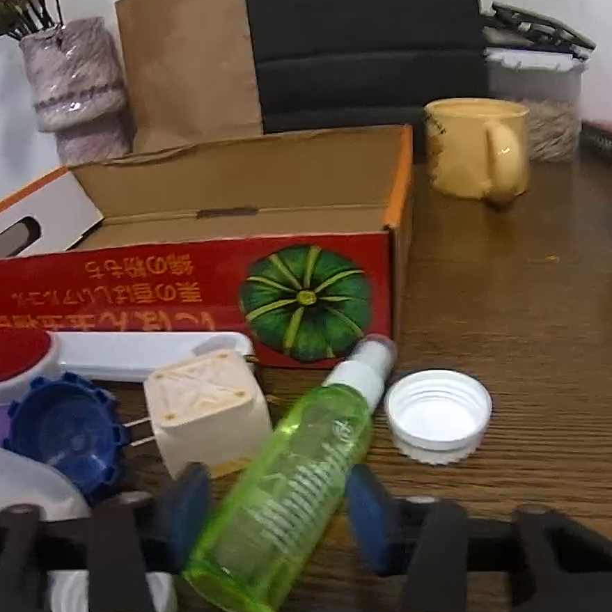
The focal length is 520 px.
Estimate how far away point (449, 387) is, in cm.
19.9
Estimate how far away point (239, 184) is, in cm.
44.5
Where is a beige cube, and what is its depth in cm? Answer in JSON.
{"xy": [204, 407], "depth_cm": 19.0}
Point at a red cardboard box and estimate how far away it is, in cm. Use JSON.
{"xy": [152, 281], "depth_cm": 24.1}
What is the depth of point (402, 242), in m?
0.24
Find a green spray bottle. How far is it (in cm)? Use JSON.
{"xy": [287, 490], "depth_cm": 16.0}
